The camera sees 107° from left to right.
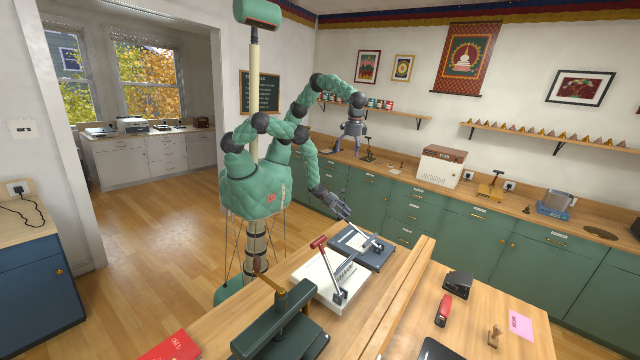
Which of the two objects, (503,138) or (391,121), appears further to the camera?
(391,121)

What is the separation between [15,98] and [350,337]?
7.504ft

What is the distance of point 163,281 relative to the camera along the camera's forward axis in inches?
79.01

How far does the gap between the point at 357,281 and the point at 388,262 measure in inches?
10.91

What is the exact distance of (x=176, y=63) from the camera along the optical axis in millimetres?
3993

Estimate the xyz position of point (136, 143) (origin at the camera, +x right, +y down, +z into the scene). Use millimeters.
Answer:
(-2538, -505, 3328)

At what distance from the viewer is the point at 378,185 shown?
8.580 feet

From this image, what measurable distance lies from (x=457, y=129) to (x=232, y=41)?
2.502 m

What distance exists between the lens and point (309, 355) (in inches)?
29.17

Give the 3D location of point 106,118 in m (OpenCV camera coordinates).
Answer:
(-3.022, -0.871, 3.406)

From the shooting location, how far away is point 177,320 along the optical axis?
1.710 metres

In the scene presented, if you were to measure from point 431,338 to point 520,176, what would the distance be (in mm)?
2264

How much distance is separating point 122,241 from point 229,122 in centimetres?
160.0

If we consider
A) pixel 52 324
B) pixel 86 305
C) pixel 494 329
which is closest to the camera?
pixel 494 329

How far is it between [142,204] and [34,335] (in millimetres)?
1878

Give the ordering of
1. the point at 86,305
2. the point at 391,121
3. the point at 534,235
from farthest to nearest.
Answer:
the point at 391,121, the point at 534,235, the point at 86,305

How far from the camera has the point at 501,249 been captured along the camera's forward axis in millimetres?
2068

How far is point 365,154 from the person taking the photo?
317.6cm

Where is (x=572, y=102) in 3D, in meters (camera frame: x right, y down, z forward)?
(2.120, -0.651, 2.020)

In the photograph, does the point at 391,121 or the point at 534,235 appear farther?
the point at 391,121

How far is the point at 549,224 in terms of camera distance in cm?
182.5

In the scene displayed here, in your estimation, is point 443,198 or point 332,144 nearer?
point 443,198

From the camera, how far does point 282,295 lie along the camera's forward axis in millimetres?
643
